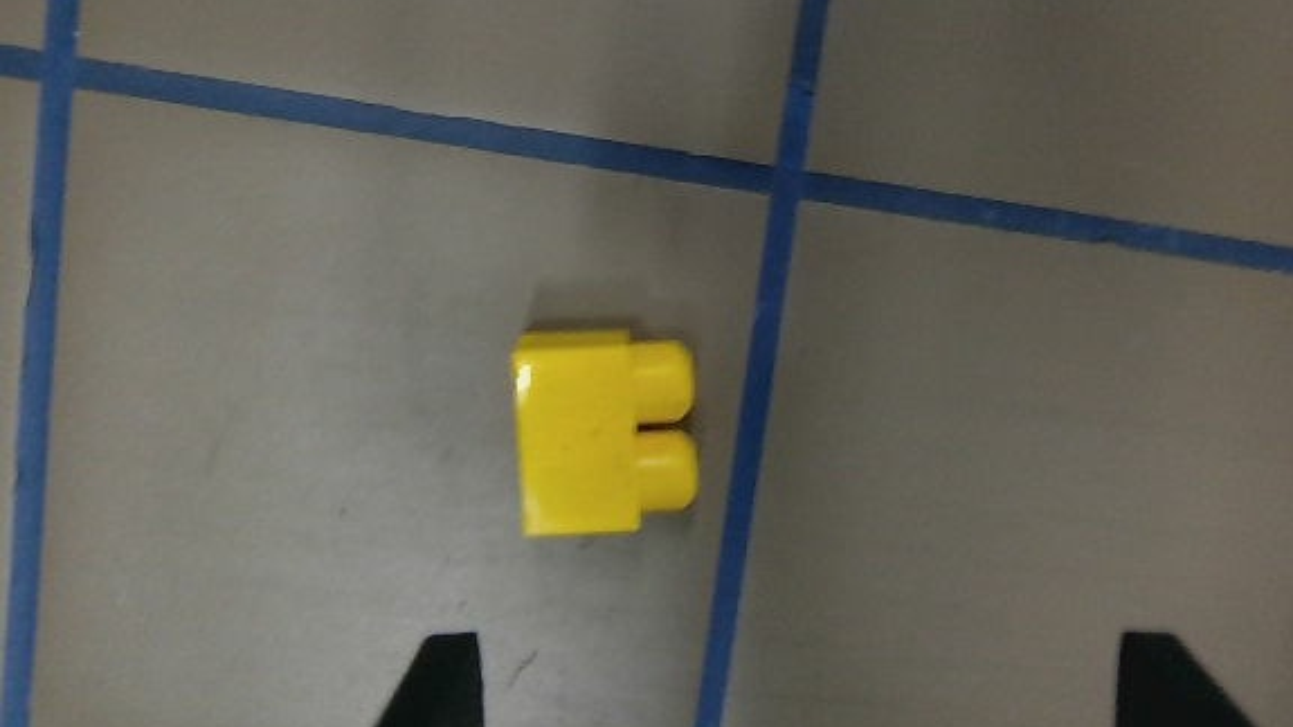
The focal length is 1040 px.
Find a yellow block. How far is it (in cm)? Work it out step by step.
Pixel: (592, 388)
Opposite edges: (602, 332), (608, 532)
Size in the image = sqrt((608 - 602)^2 + (532 - 332)^2) = 200 px
Actual size: about 6.4 cm
Depth = focal length * actual size / size in the image = 1040 * 6.4 / 200 = 33.3 cm
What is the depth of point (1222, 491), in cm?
39.0
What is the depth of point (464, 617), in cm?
36.8
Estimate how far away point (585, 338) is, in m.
0.343
